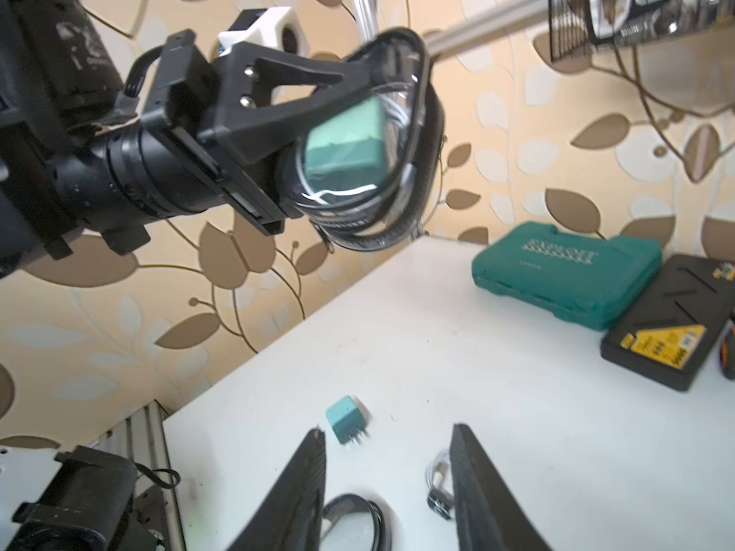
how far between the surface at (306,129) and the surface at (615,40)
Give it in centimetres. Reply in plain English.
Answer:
The direct distance between the surface at (306,129) and the surface at (615,40) works out to 36.5 centimetres.
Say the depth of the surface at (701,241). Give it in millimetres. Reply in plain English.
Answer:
The surface at (701,241) has a depth from the camera of 446 millimetres.
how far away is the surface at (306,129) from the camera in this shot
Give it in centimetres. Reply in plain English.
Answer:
From where the picture was taken, the surface at (306,129) is about 16.1 centimetres away.
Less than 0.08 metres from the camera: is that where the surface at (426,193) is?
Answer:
no
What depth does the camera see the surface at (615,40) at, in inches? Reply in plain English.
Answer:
The surface at (615,40) is at a depth of 12.1 inches.
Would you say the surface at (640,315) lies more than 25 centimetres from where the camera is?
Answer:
yes
